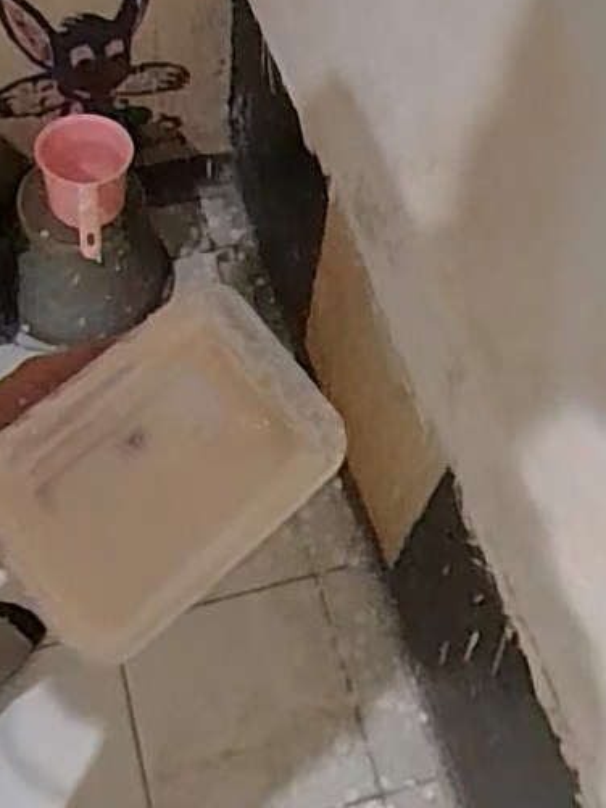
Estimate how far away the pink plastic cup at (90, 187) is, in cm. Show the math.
Edge pixels: (84, 113), (84, 258)
Actual size ~ 21.2 cm
Size in the image = 258 - 113 = 145 px
Focal length ~ 970 px
Distance = focal length * actual size / size in the image = 970 * 21.2 / 145 = 141.8 cm
